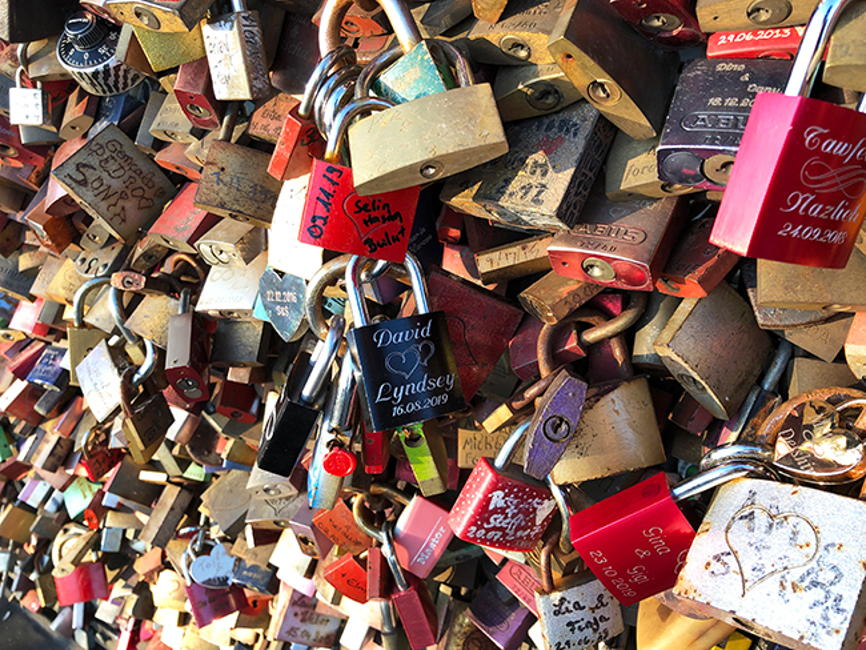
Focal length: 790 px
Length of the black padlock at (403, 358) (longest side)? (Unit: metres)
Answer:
0.065
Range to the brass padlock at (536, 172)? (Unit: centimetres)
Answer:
30.3
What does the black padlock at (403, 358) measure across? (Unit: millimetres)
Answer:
37
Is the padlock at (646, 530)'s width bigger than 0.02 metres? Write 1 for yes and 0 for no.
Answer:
1
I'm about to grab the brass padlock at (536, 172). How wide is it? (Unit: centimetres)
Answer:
4.6
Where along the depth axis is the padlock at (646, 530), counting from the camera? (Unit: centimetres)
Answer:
28.8
